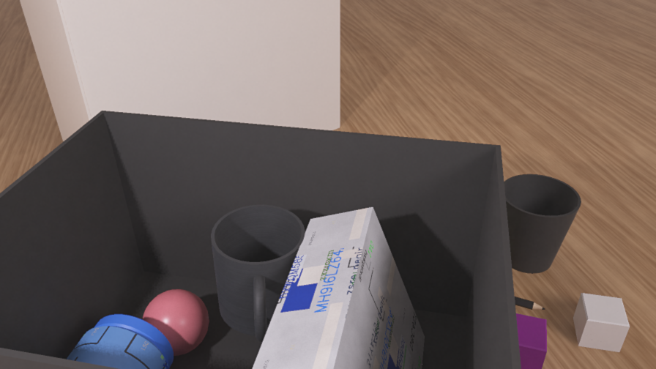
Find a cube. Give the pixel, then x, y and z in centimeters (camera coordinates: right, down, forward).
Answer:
[600, 322], at (27.6, 14.0, 57.4)

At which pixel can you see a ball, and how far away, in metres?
[179, 318], 0.556 metres

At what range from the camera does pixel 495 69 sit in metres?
1.236

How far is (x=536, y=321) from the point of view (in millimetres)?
563

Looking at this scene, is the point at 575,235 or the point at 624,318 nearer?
the point at 624,318

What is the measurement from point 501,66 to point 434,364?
0.856m

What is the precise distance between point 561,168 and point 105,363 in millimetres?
720

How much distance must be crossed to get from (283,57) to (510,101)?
48.2 centimetres

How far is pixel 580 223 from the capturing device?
0.775 meters

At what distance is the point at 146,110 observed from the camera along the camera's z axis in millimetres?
772

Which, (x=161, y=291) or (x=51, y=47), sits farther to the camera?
(x=51, y=47)

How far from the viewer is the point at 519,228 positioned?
2.153ft

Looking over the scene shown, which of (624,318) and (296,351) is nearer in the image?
(296,351)

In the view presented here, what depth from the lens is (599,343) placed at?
58.9 cm

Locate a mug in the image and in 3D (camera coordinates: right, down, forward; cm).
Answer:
(253,244), at (-7.4, 6.0, 56.5)

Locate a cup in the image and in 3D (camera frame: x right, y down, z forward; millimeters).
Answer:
[535, 230], at (237, 52, 645)

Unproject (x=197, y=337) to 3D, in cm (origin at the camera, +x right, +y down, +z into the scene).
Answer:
(-13.1, 15.3, 56.8)

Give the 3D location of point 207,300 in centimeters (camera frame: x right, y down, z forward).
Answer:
(-14.0, 13.5, 65.7)

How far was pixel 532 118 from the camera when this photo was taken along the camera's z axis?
1041 mm

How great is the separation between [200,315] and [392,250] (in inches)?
8.23

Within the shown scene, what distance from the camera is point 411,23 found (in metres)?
1.511
